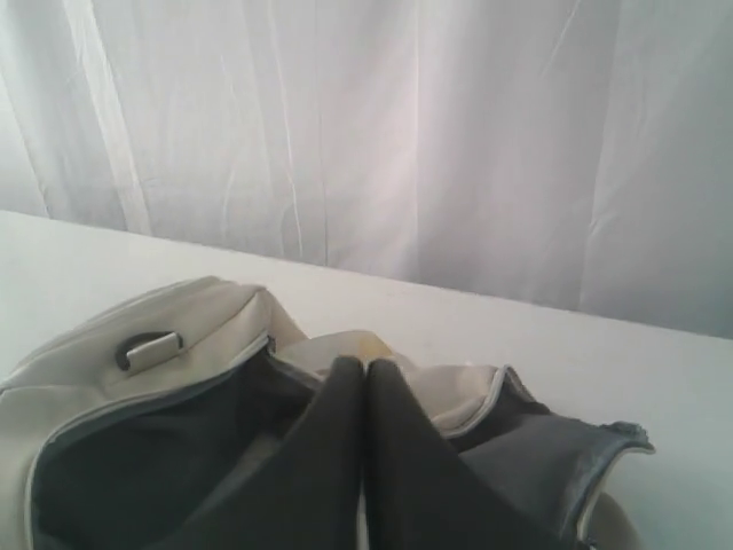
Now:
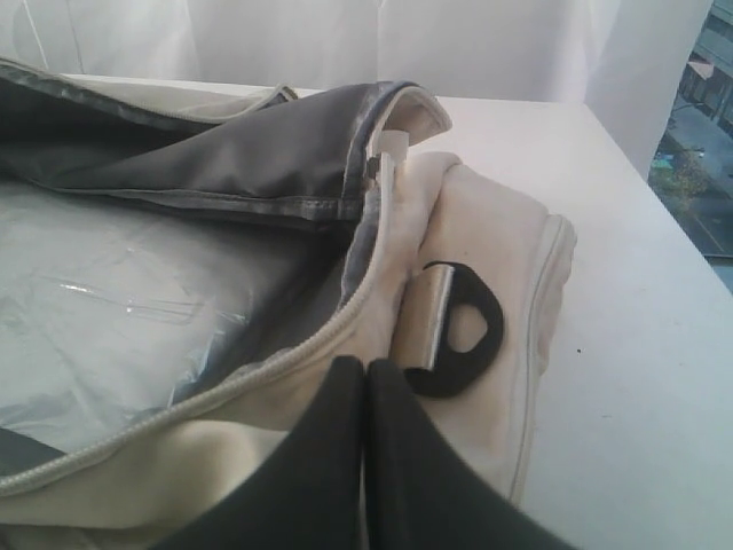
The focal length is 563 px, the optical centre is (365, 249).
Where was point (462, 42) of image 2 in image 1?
[673, 273]
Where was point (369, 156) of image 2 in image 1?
[579, 537]
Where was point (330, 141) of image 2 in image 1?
[547, 506]
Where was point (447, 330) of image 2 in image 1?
out of view
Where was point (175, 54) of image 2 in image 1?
[401, 252]
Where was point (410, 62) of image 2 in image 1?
[617, 283]
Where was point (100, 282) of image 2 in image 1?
out of view
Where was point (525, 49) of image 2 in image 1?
out of view
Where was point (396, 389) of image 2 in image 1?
on the gripper
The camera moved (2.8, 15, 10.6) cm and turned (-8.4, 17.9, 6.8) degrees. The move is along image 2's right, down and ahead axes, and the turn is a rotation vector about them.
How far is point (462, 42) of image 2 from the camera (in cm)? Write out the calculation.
Same point in image 1: (673, 273)
Lens distortion: small
Corrected for the turn = (673, 273) rotated by (8.4, -17.9, -6.8) degrees = (470, 168)
Parallax in y = 168 - 42 = 126 px
Pixels from centre = 168 - 249 = -81 px
Depth = (focal length * move down - pixels from centre * move ahead) / parallax = (563 * 15 - (-81) * 10.6) / 126 = (8445 - (-858.6)) / 126 = 9303.6 / 126 = 73.8 cm
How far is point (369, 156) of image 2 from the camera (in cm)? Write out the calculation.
Same point in image 1: (579, 537)
Lens distortion: small
Corrected for the turn = (579, 537) rotated by (8.4, -17.9, -6.8) degrees = (411, 410)
Parallax in y = 410 - 156 = 254 px
Pixels from centre = 410 - 249 = 161 px
Depth = (focal length * move down - pixels from centre * move ahead) / parallax = (563 * 15 - 161 * 10.6) / 254 = (8445 - 1706.6) / 254 = 6738.4 / 254 = 26.5 cm
